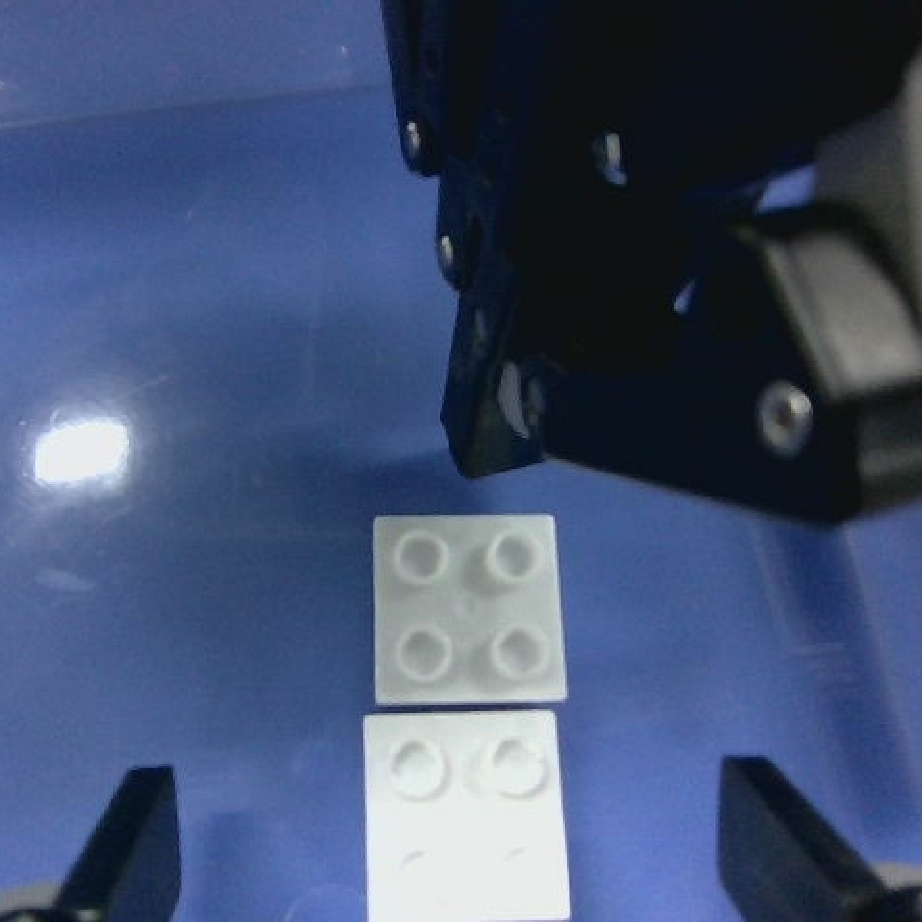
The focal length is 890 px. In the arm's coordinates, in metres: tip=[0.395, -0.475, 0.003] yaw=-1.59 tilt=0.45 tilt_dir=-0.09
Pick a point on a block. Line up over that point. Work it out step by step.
Block: pixel (469, 632)
Going straight down, the gripper lands at: (442, 782)
Error right in the picture ≈ 0.005 m
Error up in the picture ≈ 0.025 m
Picture right, in the arm's axes = (cos(yaw), sin(yaw)) = (cos(-1.59), sin(-1.59)) = (-0.019, -1.000)
Picture up, in the arm's axes = (-sin(yaw), cos(yaw)) = (1.000, -0.019)
Move = error right × picture right + error up × picture up = 0.005 × (-0.019, -1.000) + 0.025 × (1.000, -0.019) = (0.025, -0.005) m
Target = tip + move = (0.395, -0.475) + (0.025, -0.005) = (0.420, -0.480) m
Length of the move = √(0.025² + (-0.005)²) = 0.025 m
Already lined up (within 0.02 m)? 0.025 ≥ 0.02, so no
